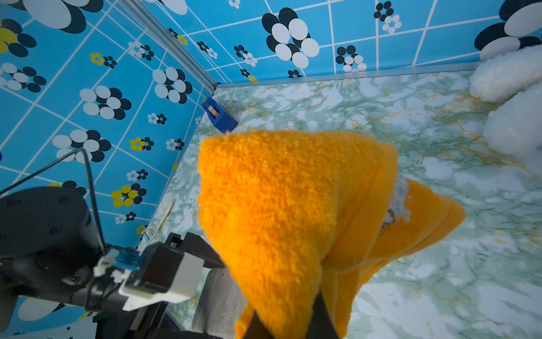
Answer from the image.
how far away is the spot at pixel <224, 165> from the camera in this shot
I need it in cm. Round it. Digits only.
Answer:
6
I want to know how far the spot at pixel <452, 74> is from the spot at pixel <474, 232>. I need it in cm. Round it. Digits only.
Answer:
31
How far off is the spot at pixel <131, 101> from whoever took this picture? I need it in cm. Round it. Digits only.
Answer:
64
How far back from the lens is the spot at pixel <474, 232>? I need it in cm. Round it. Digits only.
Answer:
31
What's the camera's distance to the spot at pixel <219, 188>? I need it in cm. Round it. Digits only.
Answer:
6
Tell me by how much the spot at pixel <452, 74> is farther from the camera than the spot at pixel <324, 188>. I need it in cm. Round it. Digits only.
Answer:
35
